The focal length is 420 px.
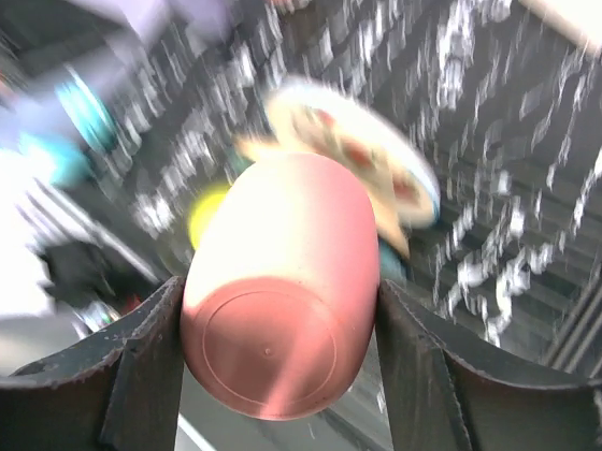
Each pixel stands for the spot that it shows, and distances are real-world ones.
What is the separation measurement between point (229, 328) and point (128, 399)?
37 mm

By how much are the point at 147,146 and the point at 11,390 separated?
0.70 meters

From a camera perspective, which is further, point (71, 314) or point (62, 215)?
point (62, 215)

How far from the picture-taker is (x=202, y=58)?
0.70 metres

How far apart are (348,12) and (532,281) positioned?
44.5 centimetres

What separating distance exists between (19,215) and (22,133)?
170 mm

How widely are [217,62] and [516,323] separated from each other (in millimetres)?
571

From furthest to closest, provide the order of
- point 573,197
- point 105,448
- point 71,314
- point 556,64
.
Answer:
point 71,314 > point 556,64 > point 573,197 > point 105,448

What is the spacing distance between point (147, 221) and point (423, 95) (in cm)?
43.9

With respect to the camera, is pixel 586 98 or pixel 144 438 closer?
pixel 144 438

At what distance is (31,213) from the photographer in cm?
75.4

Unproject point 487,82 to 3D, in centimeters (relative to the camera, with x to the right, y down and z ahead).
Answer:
(22.6, -17.4, 51.5)

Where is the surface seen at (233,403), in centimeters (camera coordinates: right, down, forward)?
(-2.0, 5.3, 12.4)

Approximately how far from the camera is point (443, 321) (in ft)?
0.34

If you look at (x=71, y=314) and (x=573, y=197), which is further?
(x=71, y=314)

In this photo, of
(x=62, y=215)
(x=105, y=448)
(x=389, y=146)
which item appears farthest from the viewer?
(x=62, y=215)

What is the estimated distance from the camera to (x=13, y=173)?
2.305 ft

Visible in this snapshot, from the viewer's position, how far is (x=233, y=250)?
120mm

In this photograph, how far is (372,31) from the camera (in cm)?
59.5

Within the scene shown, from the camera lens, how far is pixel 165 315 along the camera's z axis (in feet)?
0.35

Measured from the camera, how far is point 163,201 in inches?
25.55

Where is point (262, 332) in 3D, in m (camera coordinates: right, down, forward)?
(-0.010, 0.029, 0.114)

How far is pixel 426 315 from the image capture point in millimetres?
107
